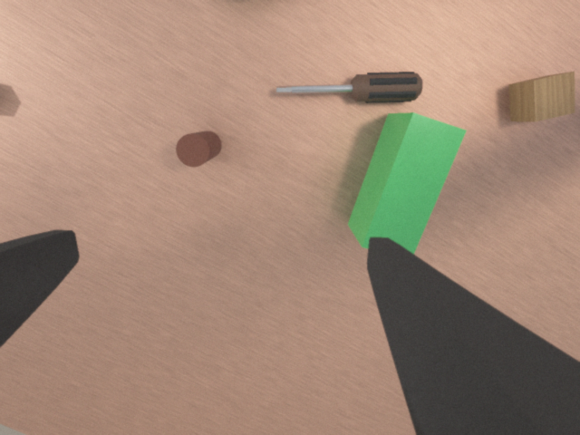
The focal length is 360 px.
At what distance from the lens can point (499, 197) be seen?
10.57 inches

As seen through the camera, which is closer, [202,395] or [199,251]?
[199,251]

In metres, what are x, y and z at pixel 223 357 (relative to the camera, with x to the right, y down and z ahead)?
(-0.056, 0.117, 0.300)

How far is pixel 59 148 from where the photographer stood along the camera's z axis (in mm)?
251

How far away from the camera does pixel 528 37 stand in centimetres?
23.9

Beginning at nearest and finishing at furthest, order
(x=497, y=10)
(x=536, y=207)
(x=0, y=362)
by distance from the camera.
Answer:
(x=497, y=10), (x=536, y=207), (x=0, y=362)

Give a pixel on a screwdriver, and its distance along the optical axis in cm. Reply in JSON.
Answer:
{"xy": [369, 87], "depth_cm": 22.9}

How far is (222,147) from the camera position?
0.832 feet

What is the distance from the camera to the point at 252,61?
0.784ft

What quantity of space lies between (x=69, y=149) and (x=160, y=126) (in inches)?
2.64

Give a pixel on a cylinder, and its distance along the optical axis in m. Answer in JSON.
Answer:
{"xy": [198, 148], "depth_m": 0.208}

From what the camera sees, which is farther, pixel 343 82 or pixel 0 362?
pixel 0 362

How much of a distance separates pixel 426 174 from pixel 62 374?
0.325m

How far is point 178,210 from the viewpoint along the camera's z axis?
26.5 cm

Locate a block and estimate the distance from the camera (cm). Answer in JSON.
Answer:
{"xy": [404, 178], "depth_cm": 21.3}

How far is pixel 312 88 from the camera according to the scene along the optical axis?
0.234 metres

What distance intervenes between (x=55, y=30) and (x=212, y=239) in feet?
0.559

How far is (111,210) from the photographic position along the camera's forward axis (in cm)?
26.4

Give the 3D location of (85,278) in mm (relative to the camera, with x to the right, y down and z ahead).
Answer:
(-158, 47, 278)

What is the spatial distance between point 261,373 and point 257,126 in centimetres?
20.4
